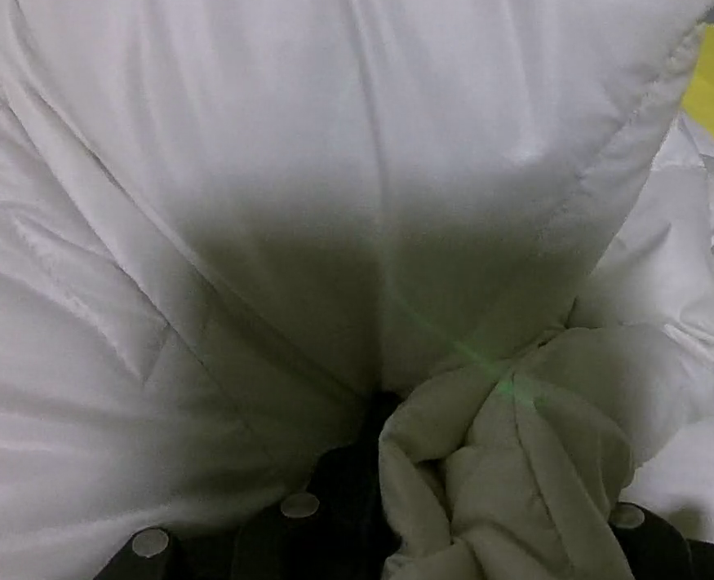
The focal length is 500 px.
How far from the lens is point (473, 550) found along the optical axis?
0.225 feet

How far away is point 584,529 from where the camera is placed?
2.46 inches

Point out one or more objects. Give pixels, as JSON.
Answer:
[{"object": "white padded jacket", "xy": [268, 66]}]

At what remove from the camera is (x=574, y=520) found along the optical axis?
6.4 centimetres

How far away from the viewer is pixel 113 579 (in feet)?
0.223
